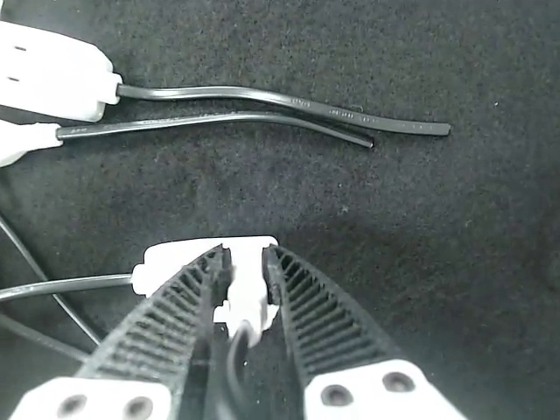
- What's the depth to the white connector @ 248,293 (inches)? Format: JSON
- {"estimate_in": 4.6}
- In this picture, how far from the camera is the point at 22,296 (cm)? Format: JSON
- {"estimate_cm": 16.0}
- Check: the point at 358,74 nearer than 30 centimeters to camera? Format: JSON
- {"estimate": true}
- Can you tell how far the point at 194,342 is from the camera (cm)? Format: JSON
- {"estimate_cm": 9.0}
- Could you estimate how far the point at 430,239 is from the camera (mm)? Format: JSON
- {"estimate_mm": 154}
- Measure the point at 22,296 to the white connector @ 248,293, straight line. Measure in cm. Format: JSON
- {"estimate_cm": 10.6}
